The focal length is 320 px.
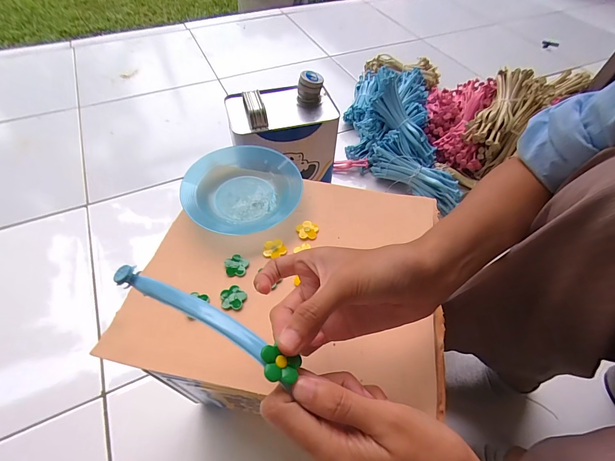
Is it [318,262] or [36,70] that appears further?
[36,70]

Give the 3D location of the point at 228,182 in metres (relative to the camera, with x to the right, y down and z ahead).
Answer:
(-0.093, -0.057, 0.375)

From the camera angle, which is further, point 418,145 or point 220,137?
point 220,137

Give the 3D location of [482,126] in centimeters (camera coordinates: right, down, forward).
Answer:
(35.1, -20.9, 63.5)

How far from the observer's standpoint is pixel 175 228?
0.339 metres

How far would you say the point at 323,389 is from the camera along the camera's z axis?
167mm

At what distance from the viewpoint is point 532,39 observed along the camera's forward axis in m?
1.410

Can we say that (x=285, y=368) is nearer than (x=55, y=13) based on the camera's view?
Yes

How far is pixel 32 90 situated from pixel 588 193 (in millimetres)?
1448

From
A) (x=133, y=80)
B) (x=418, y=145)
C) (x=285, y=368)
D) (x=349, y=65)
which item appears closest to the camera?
(x=285, y=368)

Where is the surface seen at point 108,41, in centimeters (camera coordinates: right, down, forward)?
(-65.7, -62.5, 104.9)

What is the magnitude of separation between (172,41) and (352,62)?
61.7cm

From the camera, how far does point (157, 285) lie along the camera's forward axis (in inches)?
7.97

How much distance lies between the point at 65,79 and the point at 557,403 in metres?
1.512

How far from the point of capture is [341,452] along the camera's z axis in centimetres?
15.4

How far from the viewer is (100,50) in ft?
3.400

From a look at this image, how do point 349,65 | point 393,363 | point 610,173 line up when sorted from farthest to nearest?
point 349,65 > point 393,363 > point 610,173

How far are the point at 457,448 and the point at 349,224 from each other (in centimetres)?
22.4

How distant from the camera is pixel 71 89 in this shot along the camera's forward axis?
107.8 centimetres

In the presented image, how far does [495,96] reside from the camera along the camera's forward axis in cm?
67.1

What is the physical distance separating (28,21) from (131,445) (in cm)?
212.8

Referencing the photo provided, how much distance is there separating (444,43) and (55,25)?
186.7 cm

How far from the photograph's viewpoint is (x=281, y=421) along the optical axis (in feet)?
0.521
